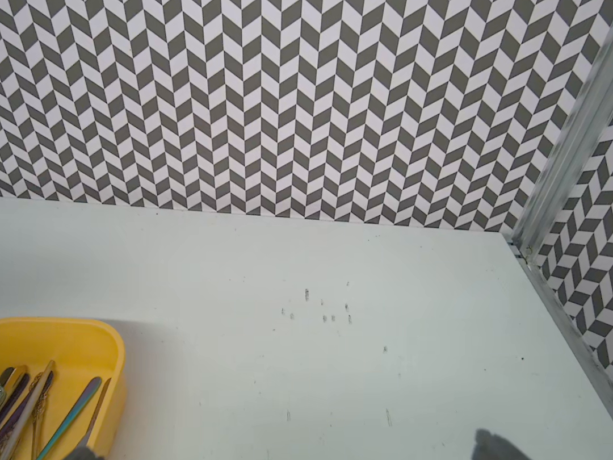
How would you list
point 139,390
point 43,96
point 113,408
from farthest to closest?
point 43,96 → point 139,390 → point 113,408

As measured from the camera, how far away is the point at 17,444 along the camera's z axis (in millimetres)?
300

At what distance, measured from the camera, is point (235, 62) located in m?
0.508

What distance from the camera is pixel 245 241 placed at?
0.574 meters

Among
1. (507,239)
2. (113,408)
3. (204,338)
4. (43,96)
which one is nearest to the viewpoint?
(113,408)

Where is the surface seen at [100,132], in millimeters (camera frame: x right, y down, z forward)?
(-315, -139, 548)

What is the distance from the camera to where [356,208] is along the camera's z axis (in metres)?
0.635

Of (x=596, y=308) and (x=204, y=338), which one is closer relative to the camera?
(x=204, y=338)

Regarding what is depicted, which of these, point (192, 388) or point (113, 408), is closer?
point (113, 408)

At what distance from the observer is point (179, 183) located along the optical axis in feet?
1.967

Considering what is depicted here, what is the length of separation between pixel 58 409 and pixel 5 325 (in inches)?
3.58

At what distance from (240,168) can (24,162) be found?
1.164 ft

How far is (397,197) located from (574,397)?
31.6 cm

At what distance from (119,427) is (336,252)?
36.2cm

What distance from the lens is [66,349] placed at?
1.145 ft

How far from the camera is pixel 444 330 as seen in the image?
1.601 ft

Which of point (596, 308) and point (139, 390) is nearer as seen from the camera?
point (139, 390)

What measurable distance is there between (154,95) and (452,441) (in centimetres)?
52.9

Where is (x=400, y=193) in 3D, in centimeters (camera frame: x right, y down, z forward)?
(14.3, -5.3, 62.3)

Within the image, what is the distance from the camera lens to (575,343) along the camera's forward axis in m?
0.521

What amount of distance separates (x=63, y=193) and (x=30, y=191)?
0.185 feet

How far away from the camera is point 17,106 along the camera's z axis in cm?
52.0

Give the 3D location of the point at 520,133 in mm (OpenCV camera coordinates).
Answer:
(292, -126, 578)
